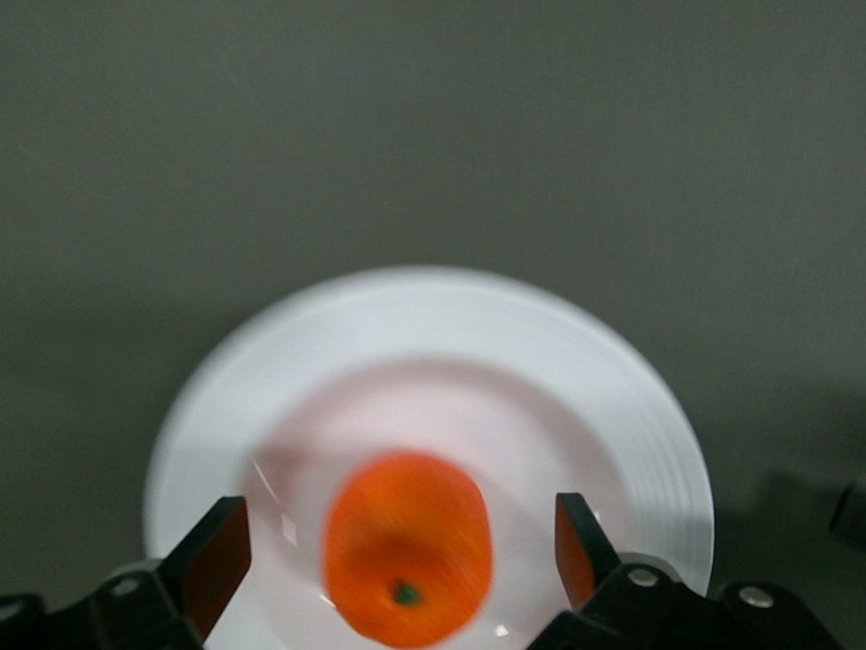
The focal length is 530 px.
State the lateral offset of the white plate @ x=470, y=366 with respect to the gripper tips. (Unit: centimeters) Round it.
2 cm to the right
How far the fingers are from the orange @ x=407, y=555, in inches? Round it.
about 1 in
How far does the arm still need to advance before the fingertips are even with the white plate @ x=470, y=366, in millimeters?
about 47 mm
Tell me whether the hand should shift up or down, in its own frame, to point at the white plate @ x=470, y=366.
up
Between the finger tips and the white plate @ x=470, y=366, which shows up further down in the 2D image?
the finger tips
